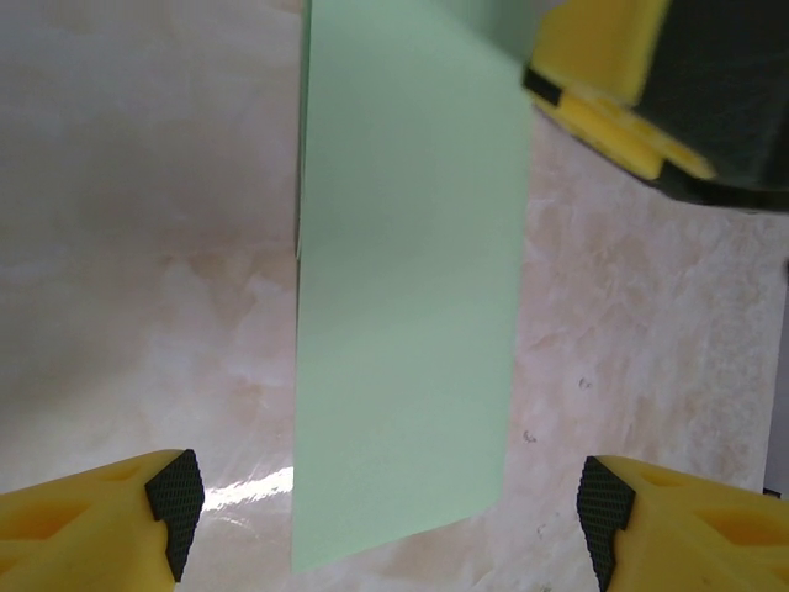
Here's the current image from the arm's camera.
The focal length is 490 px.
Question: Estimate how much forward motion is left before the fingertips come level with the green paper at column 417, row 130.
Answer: 10.8 cm.

